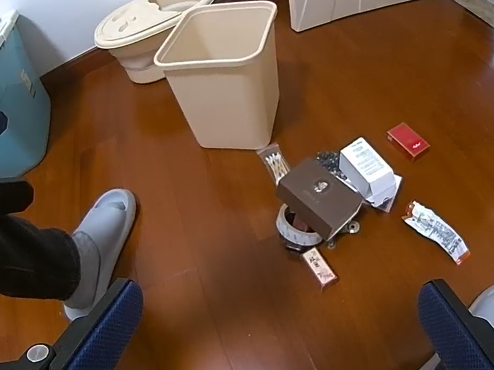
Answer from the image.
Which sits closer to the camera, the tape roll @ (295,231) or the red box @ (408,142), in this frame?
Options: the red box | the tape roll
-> the tape roll
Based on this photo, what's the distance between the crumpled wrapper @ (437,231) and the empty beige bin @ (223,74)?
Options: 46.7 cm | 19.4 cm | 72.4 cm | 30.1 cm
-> 46.7 cm
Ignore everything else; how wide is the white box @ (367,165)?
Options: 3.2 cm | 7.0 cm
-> 7.0 cm
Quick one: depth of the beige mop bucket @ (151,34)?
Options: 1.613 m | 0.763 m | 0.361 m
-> 0.763 m
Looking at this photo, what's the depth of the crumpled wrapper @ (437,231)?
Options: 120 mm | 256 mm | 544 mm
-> 544 mm
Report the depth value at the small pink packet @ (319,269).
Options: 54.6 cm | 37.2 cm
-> 54.6 cm
